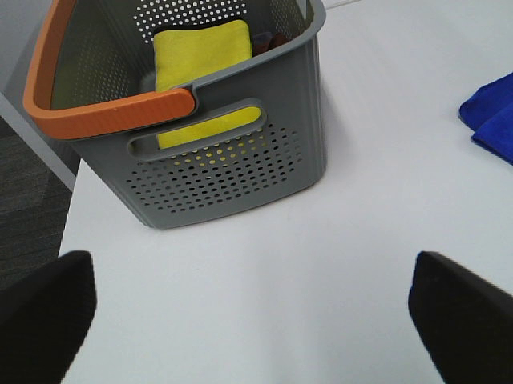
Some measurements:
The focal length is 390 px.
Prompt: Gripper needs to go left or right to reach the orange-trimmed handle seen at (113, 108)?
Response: Left

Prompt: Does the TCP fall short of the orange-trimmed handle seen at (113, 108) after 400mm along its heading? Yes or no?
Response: No

